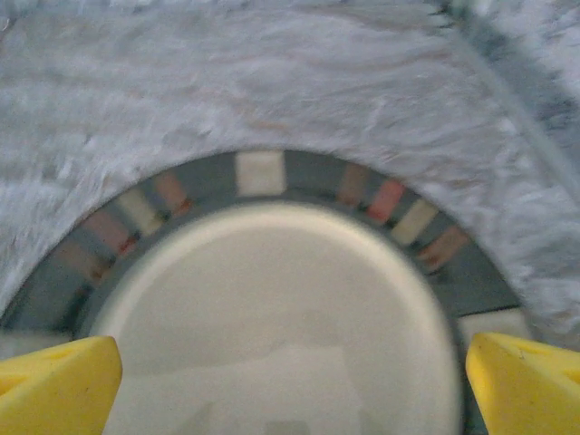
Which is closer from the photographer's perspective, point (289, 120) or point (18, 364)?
point (18, 364)

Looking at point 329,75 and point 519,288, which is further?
point 329,75

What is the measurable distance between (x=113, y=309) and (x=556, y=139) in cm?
38.3

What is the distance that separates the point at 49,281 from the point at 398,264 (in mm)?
167

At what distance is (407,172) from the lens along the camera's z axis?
0.773ft

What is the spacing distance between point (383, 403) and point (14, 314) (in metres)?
0.162

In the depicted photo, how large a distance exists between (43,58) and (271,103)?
0.672 feet

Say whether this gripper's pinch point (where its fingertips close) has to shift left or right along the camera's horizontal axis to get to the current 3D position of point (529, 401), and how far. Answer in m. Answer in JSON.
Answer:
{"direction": "right", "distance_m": 0.048}

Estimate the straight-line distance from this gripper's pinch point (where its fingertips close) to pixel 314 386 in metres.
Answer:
0.077

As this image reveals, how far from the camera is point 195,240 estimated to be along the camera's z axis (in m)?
0.194

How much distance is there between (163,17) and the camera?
34.9 centimetres

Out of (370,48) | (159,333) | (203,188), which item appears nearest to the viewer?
(159,333)

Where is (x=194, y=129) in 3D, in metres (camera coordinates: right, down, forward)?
(-0.070, -0.064, 0.254)

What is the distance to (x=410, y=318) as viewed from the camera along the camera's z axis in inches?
6.96

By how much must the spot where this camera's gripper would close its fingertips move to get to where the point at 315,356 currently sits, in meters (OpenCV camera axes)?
(0.010, 0.030, 0.072)

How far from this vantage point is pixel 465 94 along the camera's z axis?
0.289 metres

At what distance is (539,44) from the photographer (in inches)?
13.32

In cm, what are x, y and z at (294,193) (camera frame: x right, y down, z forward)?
(0.2, -1.4, 19.9)

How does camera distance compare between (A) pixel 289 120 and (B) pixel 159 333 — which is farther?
(A) pixel 289 120

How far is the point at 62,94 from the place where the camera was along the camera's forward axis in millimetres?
273

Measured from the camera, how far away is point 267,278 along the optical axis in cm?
18.8

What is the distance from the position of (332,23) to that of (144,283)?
0.307m

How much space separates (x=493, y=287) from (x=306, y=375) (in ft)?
0.312

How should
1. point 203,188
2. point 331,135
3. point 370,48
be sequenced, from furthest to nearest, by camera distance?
point 370,48 > point 331,135 > point 203,188

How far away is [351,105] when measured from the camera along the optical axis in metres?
0.276

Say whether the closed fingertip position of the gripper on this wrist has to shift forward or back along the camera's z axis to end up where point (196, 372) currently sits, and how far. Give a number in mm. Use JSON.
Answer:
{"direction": "forward", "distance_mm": 67}

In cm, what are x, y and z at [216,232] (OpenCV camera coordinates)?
(-4.1, 0.8, 19.3)
